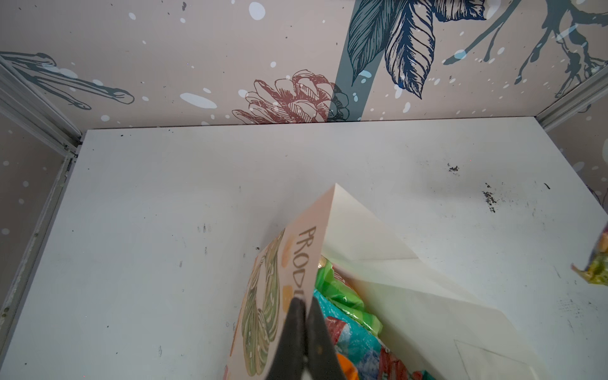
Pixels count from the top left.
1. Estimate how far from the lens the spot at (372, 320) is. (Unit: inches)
8.4 inches
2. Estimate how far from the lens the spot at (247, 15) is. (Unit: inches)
12.9 inches
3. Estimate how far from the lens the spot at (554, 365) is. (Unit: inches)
13.4 inches
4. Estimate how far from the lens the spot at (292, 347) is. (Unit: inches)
2.6 inches
